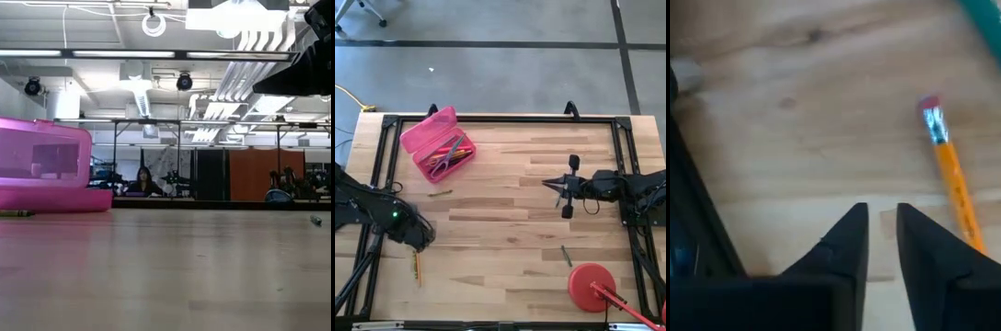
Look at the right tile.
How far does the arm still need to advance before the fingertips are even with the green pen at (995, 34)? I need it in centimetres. 1.1 centimetres
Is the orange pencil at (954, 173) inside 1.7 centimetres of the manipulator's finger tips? nope
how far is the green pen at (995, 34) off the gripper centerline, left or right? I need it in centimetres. 3.5 centimetres right
